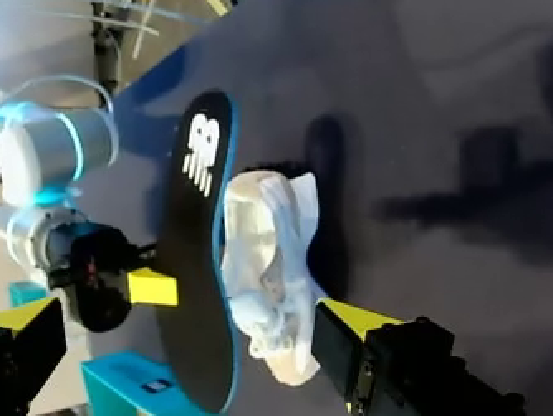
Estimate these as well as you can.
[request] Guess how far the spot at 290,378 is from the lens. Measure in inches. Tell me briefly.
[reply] Depth: 16.4 inches.
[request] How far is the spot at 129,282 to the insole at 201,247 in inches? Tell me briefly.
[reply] Approximately 2.9 inches.
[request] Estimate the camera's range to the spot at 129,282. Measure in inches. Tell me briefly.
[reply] That's 10.1 inches.
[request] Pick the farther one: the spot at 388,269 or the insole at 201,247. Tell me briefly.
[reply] Farther: the spot at 388,269
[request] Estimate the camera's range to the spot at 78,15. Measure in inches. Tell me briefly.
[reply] I'd say 77.9 inches.
